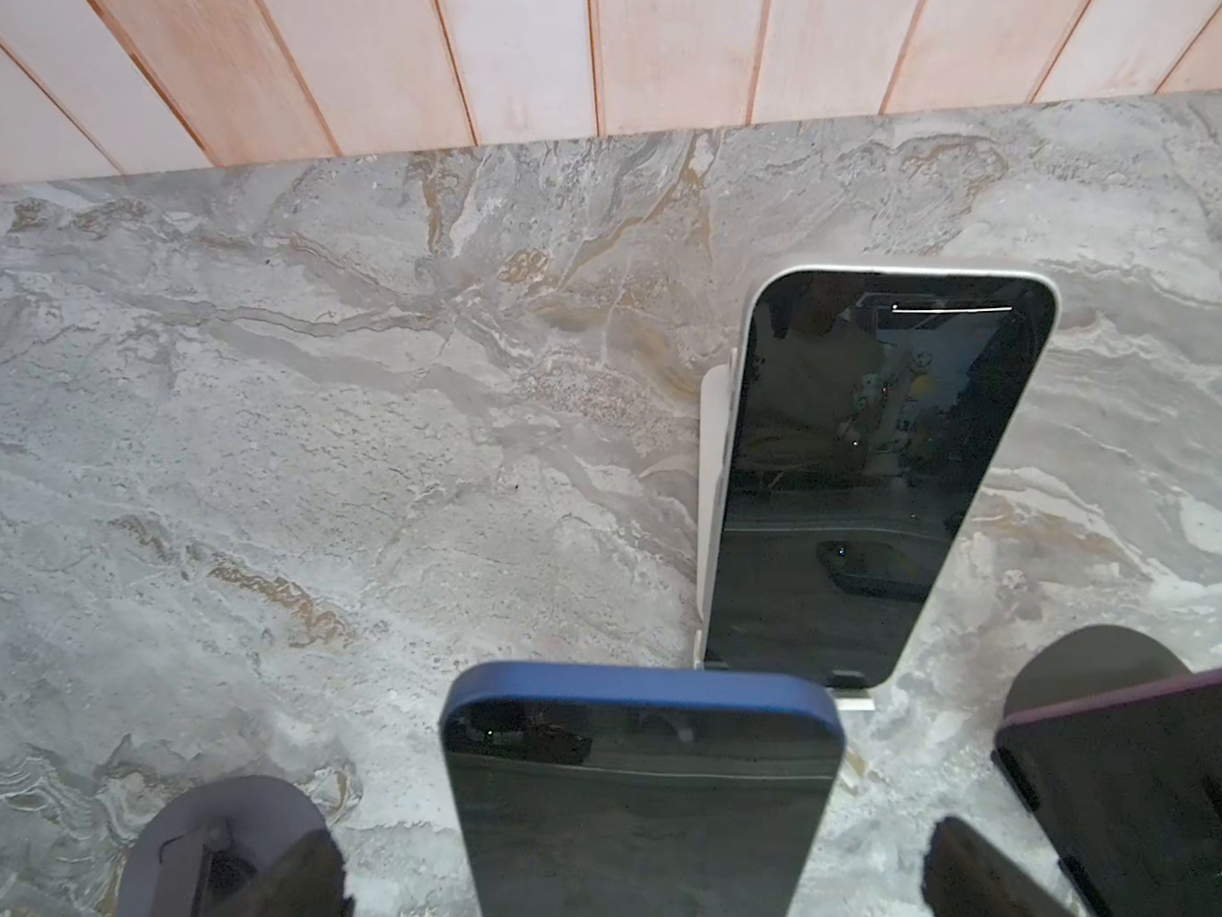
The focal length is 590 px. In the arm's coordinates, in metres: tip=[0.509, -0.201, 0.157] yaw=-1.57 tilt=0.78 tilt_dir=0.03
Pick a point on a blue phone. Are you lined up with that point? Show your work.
Blue phone: pixel (642, 897)
Where the gripper would land if lowered vertically: (630, 840)
Error right in the picture ≈ 0.002 m
Error up in the picture ≈ -0.014 m
Picture right, in the arm's axes = (cos(yaw), sin(yaw)) = (cos(-1.57), sin(-1.57)) = (0.001, -1.000)
Picture up, in the arm's axes = (-sin(yaw), cos(yaw)) = (1.000, 0.001)
Move = error right * picture right + error up * picture up = 0.002 * (0.001, -1.000) + (-0.014) * (1.000, 0.001) = (-0.014, -0.002) m
Target = tip + move = (0.509, -0.201) + (-0.014, -0.002) = (0.495, -0.203) m
Length of the move = sqrt((-0.014)^2 + (-0.002)^2) = 0.014 m
Lined up (within 0.02 m)? 0.014 < 0.02, so yes
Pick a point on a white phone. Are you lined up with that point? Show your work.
White phone: pixel (875, 468)
Where the gripper would land if lowered vertically: (630, 840)
Error right in the picture ≈ 0.066 m
Error up in the picture ≈ 0.081 m
Picture right, in the arm's axes = (cos(yaw), sin(yaw)) = (cos(-1.57), sin(-1.57)) = (0.001, -1.000)
Picture up, in the arm's axes = (-sin(yaw), cos(yaw)) = (1.000, 0.001)
Move = error right * picture right + error up * picture up = 0.066 * (0.001, -1.000) + 0.081 * (1.000, 0.001) = (0.081, -0.066) m
Target = tip + move = (0.509, -0.201) + (0.081, -0.066) = (0.590, -0.267) m
Length of the move = sqrt(0.081^2 + (-0.066)^2) = 0.104 m
Lined up (within 0.02 m)? 0.104 >= 0.02, so no
